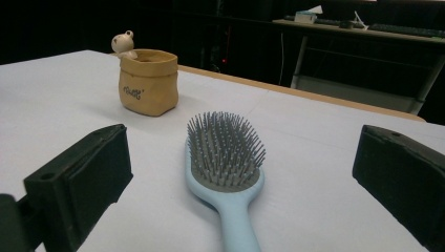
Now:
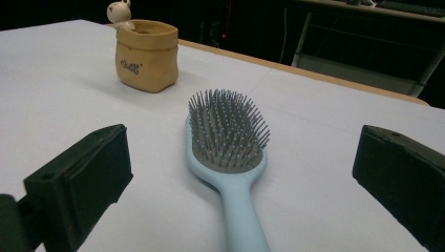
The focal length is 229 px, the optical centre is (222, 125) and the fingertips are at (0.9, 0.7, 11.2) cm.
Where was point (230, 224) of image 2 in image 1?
[227, 241]
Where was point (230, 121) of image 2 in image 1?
[227, 141]
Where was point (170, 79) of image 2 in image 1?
[170, 103]
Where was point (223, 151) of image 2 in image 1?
[221, 171]
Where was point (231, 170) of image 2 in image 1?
[228, 189]
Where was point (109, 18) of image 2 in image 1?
[113, 48]
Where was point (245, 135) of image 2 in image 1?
[241, 155]
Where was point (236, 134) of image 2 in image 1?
[233, 154]
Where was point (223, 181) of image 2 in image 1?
[220, 199]
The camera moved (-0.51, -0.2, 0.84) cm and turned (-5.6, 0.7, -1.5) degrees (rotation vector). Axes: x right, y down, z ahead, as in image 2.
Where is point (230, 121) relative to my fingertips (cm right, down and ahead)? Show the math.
Match in image 1: (227, 141)
Lens distortion: small
Corrected for the turn = (227, 141) rotated by (5.6, -0.7, 1.5) degrees = (224, 119)
Disparity in x = 224 - 230 = -6 px, too small to triangulate
Estimated depth ≈ 20.7 cm
Right of the camera = (x - centre x) × depth / focal length = (230 - 222) × 20.7 / 229 = 0.7 cm
Down from the camera = (y - centre y) × depth / focal length = (121 - 125) × 20.7 / 229 = -0.4 cm
From the fingertips = (right, down, depth) - fingertips = (0.7, -0.4, 20.7) - (0.9, 0.7, 11.2) = (-0.2, -1.1, 9.5) cm
Is that point where the fingertips would close? no
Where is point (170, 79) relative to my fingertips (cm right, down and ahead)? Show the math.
Match in image 1: (170, 103)
Lens distortion: small
Corrected for the turn = (170, 103) rotated by (5.6, -0.7, 1.5) degrees = (167, 79)
Disparity in x = 167 - 170 = -3 px, too small to triangulate
Estimated depth ≈ 31.4 cm
Right of the camera = (x - centre x) × depth / focal length = (170 - 222) × 31.4 / 229 = -7.1 cm
Down from the camera = (y - centre y) × depth / focal length = (79 - 125) × 31.4 / 229 = -6.3 cm
From the fingertips = (right, down, depth) - fingertips = (-7.1, -6.3, 31.4) - (0.9, 0.7, 11.2) = (-8.0, -7.0, 20.2) cm
Is that point where the fingertips would close? no
